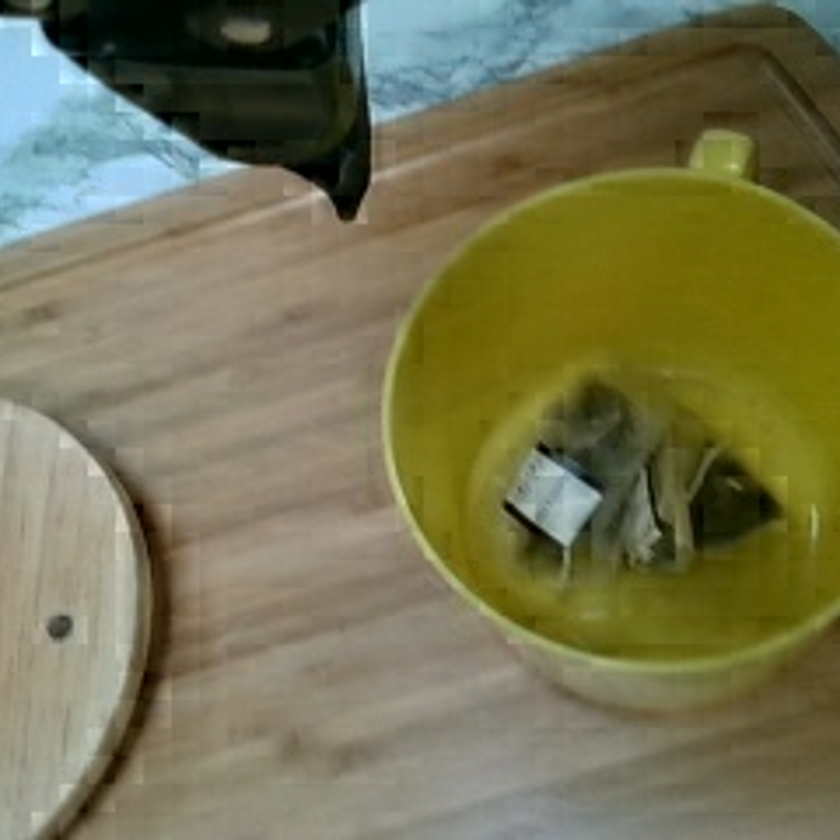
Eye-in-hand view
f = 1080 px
object width the small paper tag located at [551, 498]: 2.0 centimetres
lens-to-small paper tag located at [551, 498] distance: 26.6 centimetres
